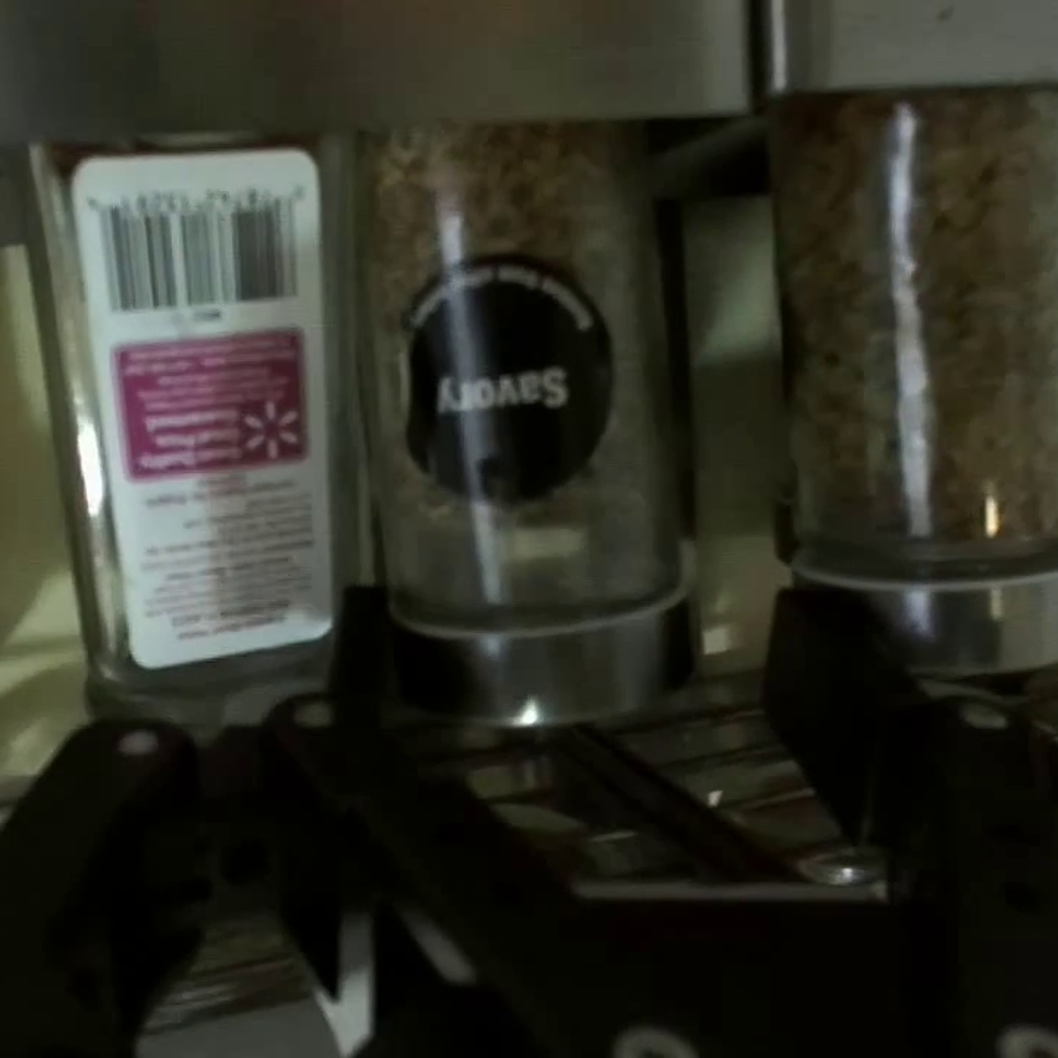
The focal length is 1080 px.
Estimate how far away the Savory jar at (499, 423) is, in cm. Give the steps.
Physical size ≈ 4.1 cm
Opposite edges: (369, 435), (672, 408)
Apparent size = √((672 − 369)² + (435 − 408)²) = 304 px
Distance = focal length × physical size / apparent size = 1080 × 4.1 / 304 = 14.6 cm
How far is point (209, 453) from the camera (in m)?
0.144
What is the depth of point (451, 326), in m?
0.136
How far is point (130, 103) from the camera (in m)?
0.110
